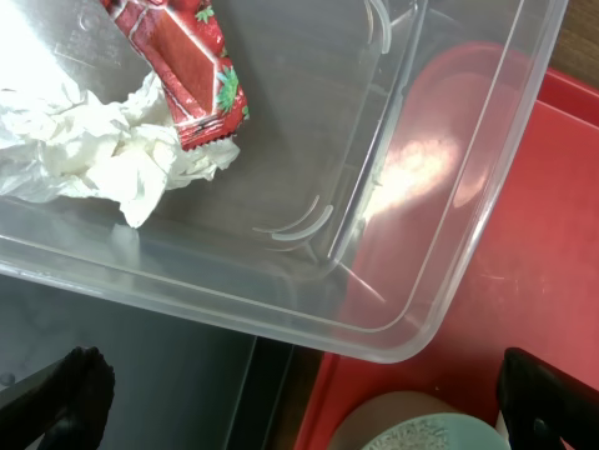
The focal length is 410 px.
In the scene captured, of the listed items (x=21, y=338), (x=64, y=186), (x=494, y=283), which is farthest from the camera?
(x=494, y=283)

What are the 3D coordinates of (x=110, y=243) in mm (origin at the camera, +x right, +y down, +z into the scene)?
(-79, 8, 170)

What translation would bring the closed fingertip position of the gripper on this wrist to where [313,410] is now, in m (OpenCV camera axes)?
(0.009, 0.081, 0.154)

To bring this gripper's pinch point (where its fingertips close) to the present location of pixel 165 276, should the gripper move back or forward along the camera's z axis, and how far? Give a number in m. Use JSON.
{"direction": "forward", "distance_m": 0.045}

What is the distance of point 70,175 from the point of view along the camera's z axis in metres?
0.163

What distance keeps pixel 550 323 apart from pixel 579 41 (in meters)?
0.188

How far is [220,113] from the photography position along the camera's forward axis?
0.166 metres

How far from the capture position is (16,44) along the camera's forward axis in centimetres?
19.1

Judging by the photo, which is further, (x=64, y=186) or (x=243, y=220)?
(x=243, y=220)

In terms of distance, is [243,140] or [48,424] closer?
[48,424]

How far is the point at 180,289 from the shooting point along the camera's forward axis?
0.133 m

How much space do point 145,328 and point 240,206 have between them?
84mm

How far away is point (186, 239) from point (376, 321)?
116mm

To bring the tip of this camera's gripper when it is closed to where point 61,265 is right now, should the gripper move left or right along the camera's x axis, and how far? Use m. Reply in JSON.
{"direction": "left", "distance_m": 0.071}

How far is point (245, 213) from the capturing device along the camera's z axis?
8.83 inches

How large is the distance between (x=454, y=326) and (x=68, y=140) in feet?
0.789

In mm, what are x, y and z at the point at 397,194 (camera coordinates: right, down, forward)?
(58, -18, 240)

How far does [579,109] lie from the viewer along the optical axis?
10.00 inches

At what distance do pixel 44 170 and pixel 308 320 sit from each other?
111 millimetres

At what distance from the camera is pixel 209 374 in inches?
9.20

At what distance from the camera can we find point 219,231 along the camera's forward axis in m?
0.223

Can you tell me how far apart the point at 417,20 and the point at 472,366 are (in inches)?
8.70

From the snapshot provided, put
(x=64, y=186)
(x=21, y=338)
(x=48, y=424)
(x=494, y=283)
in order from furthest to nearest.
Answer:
1. (x=494, y=283)
2. (x=21, y=338)
3. (x=64, y=186)
4. (x=48, y=424)

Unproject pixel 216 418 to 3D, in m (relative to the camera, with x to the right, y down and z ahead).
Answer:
(-0.049, 0.114, 0.239)

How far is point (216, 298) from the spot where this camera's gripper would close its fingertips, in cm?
5.1

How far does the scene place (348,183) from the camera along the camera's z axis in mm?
234

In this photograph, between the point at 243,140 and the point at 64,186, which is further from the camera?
the point at 243,140
